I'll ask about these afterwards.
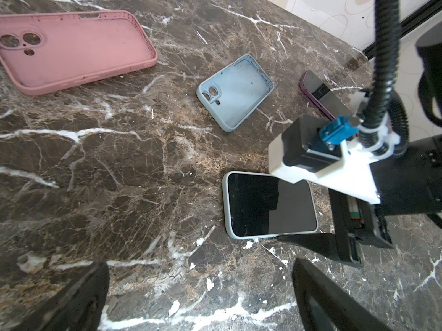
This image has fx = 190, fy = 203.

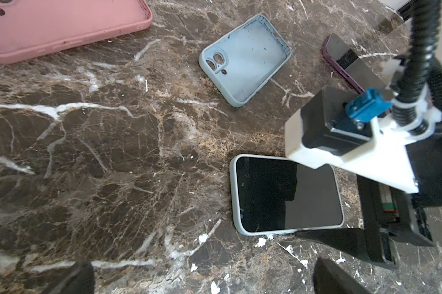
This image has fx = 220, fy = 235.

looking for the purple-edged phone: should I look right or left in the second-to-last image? Right.
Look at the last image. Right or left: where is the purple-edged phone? Right.
